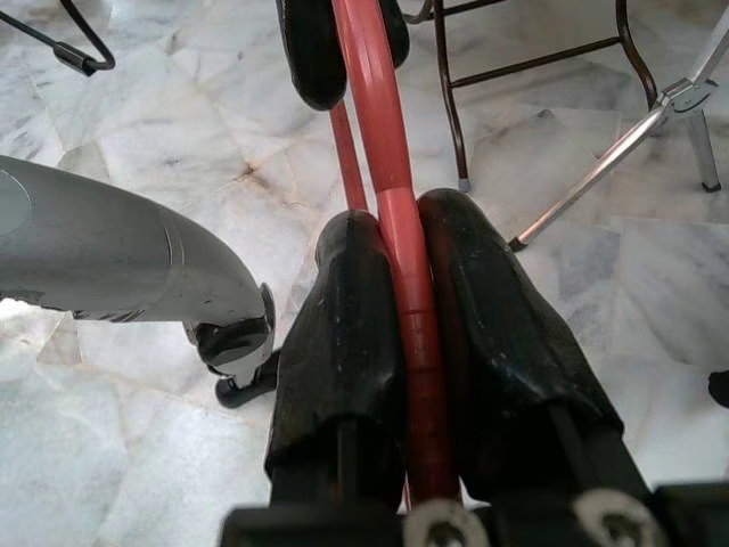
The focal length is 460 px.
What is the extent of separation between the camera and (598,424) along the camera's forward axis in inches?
2.76

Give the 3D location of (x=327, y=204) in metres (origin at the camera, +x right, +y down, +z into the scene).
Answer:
(-0.085, -0.145, 1.038)

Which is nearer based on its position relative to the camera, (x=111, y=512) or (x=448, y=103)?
(x=111, y=512)

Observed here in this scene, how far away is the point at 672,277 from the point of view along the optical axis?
877 millimetres

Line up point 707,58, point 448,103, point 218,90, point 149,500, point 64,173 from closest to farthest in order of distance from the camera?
point 64,173 < point 707,58 < point 149,500 < point 448,103 < point 218,90

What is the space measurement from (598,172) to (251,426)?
2.469 ft

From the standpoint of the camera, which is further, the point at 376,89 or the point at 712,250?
the point at 712,250

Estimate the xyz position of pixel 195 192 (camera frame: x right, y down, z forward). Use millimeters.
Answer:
(-404, -182, 1091)

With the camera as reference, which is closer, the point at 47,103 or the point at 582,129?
the point at 582,129

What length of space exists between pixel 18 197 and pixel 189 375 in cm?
69.5

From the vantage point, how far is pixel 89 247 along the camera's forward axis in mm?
269

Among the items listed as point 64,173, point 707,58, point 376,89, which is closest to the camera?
point 376,89

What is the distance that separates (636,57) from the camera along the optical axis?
3.298 ft

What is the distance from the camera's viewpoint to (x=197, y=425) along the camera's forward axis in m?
0.824

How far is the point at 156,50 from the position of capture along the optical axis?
1.371 meters

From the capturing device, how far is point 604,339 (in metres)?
0.831

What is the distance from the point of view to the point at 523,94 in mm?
1129

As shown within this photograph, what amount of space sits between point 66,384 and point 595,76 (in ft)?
4.512

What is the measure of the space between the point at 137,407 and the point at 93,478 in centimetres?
13.0

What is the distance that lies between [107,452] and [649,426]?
36.82 inches

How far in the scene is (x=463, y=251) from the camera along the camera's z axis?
0.074m

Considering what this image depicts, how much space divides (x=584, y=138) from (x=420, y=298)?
3.721 ft

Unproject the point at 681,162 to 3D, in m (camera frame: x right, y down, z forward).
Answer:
(0.690, -0.232, 0.996)
